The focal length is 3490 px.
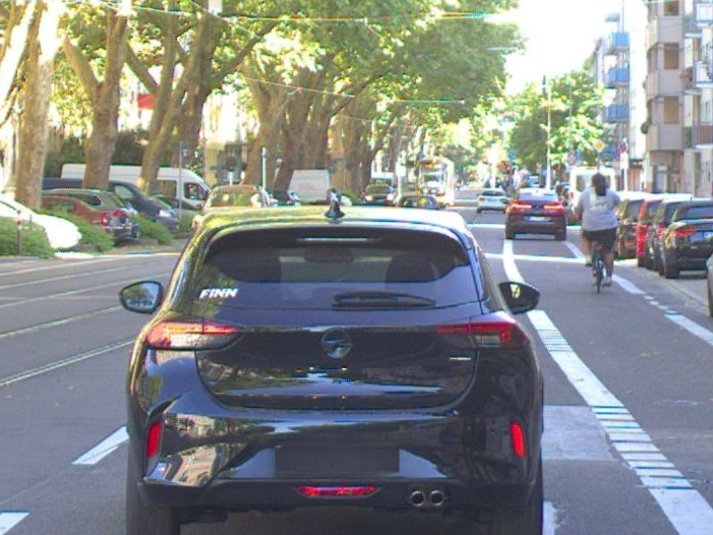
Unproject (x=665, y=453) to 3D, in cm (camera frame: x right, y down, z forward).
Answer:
(186, 111, 2095)

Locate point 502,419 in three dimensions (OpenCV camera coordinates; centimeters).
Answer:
(56, 58, 1340)

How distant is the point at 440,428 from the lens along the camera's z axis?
1329cm

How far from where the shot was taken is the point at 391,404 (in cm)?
1335

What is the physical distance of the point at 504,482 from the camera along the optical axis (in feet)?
43.6

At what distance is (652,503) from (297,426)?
14.1ft

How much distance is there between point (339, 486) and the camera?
13112 mm

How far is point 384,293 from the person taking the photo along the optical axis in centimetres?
1353

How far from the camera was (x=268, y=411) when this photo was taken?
1333 cm

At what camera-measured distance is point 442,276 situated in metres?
13.6

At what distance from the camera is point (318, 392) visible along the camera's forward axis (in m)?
13.4

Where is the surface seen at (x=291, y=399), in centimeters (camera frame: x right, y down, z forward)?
(-25, 50, 1333)

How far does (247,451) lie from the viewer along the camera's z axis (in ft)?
43.8
